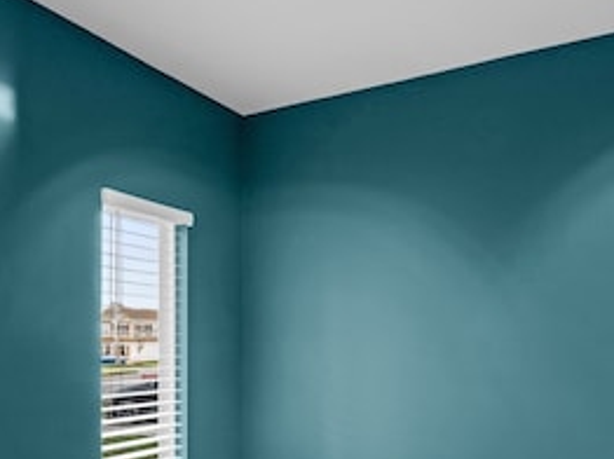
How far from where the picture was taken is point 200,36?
3050mm

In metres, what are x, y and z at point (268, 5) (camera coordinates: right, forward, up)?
(-0.16, 2.83, 0.86)

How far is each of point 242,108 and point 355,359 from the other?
1.56 m

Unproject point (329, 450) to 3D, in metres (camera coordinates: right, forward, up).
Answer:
(0.12, 3.41, -1.20)

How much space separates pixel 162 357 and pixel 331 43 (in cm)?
169

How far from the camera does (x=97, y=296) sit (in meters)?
2.79

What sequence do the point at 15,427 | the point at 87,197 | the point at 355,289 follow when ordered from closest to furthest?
1. the point at 15,427
2. the point at 87,197
3. the point at 355,289

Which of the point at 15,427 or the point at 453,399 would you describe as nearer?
the point at 15,427

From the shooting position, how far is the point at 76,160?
110 inches

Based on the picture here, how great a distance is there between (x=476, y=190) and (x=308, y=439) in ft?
5.08

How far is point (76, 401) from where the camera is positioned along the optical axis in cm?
262

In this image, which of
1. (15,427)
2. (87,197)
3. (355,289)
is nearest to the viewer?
(15,427)

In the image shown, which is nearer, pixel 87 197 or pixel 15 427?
pixel 15 427

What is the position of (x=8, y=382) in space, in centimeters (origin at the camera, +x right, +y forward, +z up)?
(-111, 235, -58)

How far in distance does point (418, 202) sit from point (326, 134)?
66 cm

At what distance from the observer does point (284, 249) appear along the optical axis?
3735 millimetres

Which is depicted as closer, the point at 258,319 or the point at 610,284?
the point at 610,284

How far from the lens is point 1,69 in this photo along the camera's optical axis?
2522 millimetres

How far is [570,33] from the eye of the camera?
3090 millimetres

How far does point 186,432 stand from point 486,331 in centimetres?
157

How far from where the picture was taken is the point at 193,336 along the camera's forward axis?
3.40 meters

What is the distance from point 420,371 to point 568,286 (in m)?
0.78

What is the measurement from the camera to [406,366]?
329 centimetres
